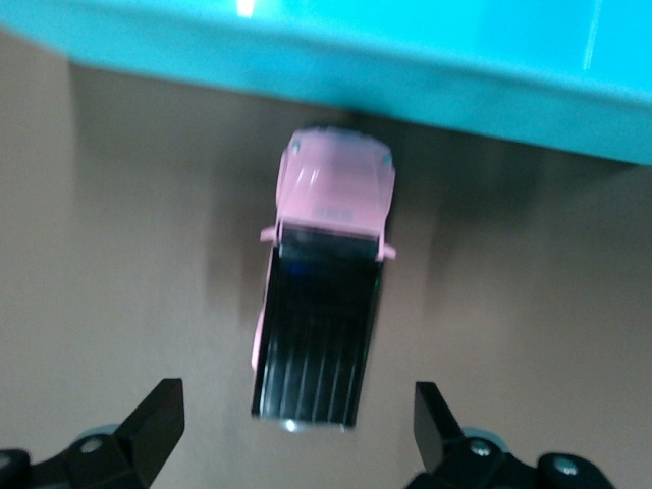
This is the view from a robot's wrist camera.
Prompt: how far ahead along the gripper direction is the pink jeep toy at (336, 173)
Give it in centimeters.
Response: 2 cm.

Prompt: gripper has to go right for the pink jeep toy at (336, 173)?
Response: Yes.

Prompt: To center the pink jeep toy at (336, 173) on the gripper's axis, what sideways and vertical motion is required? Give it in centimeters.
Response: Right by 1 cm and up by 9 cm.

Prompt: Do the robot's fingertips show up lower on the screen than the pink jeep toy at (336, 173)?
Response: Yes.

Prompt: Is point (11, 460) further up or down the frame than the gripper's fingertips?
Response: Down.

